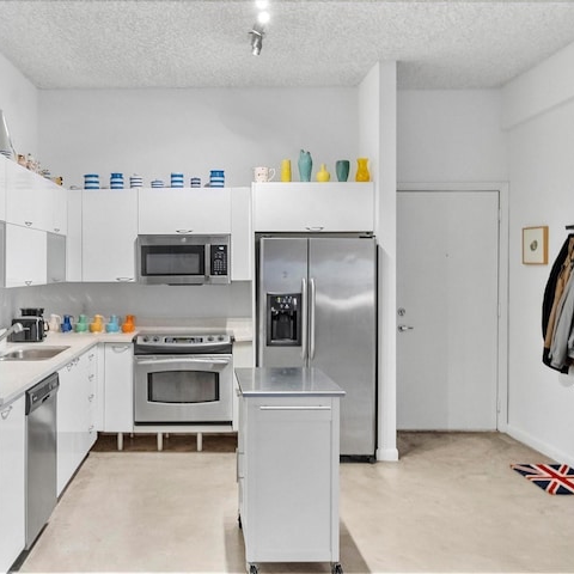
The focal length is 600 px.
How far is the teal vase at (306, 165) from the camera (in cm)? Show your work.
Opposite edges: (304, 149), (304, 182)
True size ≈ 25.7 cm
Apparent size = 182 - 149 = 33 px
Distance = focal length × true size / apparent size = 600 × 25.7 / 33 = 467.3 cm
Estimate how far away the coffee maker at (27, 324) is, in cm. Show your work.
Opposite edges: (11, 325), (46, 325)
True size ≈ 25.6 cm
Apparent size = 46 - 11 = 35 px
Distance = focal length × true size / apparent size = 600 × 25.6 / 35 = 438.9 cm
